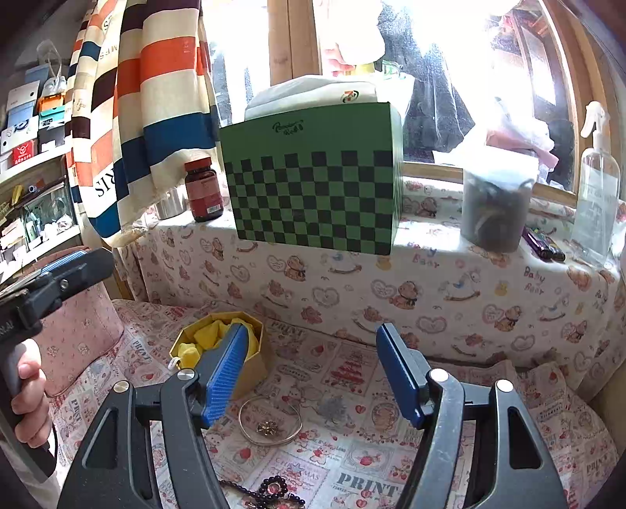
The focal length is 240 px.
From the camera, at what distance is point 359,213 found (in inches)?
7.93

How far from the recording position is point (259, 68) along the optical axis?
1.198ft

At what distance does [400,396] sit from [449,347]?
0.226m

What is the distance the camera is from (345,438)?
0.185 meters

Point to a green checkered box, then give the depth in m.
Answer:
(317, 180), 0.201 m

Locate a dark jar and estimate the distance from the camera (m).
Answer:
(495, 207), 0.183 m

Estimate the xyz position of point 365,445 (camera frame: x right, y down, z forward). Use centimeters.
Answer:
(4.9, 17.1, 17.6)

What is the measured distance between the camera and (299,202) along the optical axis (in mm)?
220

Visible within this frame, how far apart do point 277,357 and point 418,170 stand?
335 millimetres

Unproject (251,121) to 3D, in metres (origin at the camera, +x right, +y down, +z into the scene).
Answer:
(-0.058, -0.136, 0.194)

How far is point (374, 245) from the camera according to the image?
21.1 centimetres

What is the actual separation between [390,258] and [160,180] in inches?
13.94

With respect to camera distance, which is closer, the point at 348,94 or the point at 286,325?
the point at 348,94

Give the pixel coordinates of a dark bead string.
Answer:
[273,489]

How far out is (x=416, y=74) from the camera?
49.2 centimetres

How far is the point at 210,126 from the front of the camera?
31.9 cm

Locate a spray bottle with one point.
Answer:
(594, 188)

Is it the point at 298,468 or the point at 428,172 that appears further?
the point at 428,172

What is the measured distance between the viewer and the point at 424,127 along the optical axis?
557 millimetres

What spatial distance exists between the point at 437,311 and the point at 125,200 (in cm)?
47.9

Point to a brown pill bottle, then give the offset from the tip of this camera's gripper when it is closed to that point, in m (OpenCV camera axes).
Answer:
(204, 190), offset (-0.174, -0.153, 0.211)
